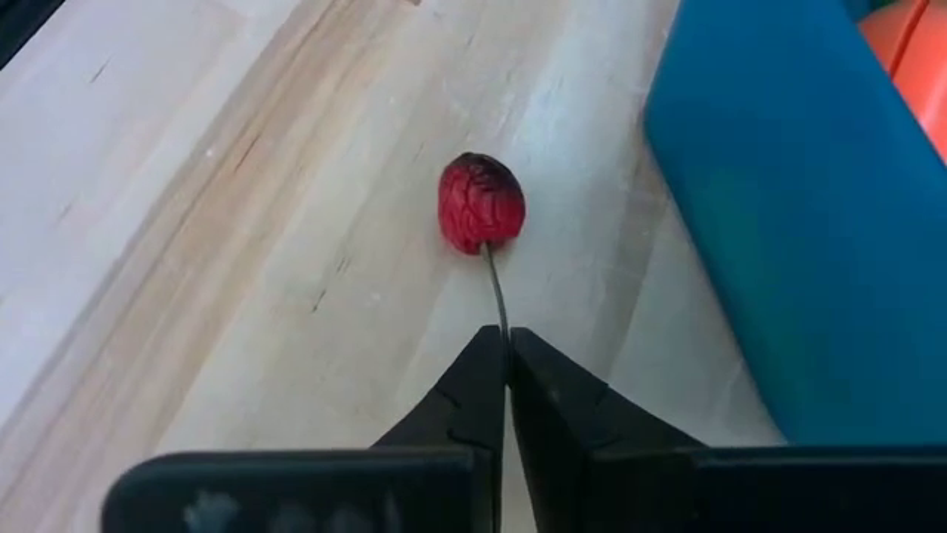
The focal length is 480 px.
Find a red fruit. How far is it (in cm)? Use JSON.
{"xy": [481, 200], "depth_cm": 11.2}
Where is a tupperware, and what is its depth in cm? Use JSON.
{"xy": [771, 222], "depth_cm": 9.3}
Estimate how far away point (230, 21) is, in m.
0.142
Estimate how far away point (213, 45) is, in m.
0.139
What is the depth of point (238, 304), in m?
0.116
